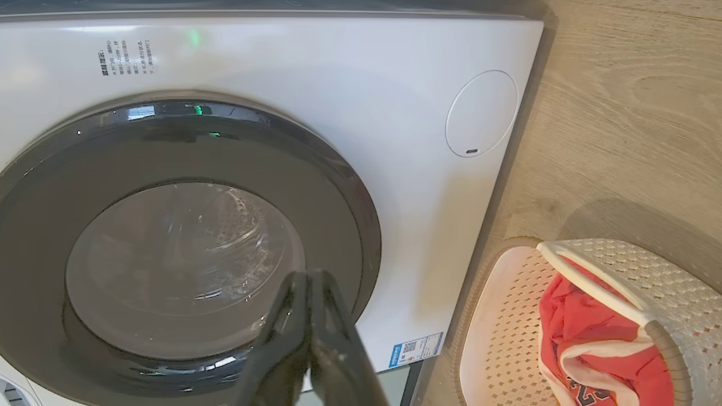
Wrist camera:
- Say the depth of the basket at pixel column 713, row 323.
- 35.6 centimetres
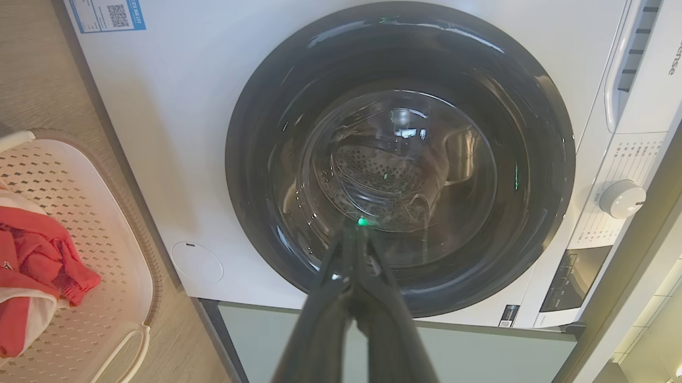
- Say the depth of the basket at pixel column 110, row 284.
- 46.0 centimetres
